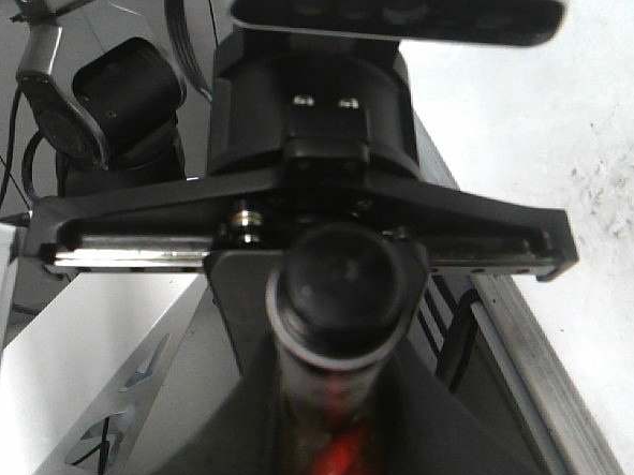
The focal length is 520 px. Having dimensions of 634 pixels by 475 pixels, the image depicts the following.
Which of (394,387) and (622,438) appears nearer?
(394,387)

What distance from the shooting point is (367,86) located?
15.5 centimetres

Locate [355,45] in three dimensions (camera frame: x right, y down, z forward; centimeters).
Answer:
(1.2, -5.8, 15.8)

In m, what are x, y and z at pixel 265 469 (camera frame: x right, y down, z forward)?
(-0.007, 0.031, 0.071)

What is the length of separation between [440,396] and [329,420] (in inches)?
0.80

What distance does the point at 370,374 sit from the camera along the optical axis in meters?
0.08

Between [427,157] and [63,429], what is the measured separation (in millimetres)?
342

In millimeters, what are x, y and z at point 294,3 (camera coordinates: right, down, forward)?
(-5, -50, 113)

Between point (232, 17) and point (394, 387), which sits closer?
point (394, 387)

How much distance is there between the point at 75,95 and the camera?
0.34 meters

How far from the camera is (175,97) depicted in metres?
0.39

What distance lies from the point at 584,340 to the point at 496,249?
0.397 feet

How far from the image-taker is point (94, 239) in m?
0.15

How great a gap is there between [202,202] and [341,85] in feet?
0.17

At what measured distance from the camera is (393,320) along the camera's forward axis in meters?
0.07

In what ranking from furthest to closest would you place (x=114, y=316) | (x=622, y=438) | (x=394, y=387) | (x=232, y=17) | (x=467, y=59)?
(x=114, y=316) > (x=467, y=59) > (x=622, y=438) > (x=232, y=17) > (x=394, y=387)

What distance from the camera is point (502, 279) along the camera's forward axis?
29.2cm

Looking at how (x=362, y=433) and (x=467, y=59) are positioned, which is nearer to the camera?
(x=362, y=433)

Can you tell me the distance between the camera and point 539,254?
0.544 feet

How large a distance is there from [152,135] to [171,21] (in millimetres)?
155

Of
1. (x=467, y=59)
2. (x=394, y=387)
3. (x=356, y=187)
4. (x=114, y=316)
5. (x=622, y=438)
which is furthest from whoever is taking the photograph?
(x=114, y=316)

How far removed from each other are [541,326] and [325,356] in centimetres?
22.8

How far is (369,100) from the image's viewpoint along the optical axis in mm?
153
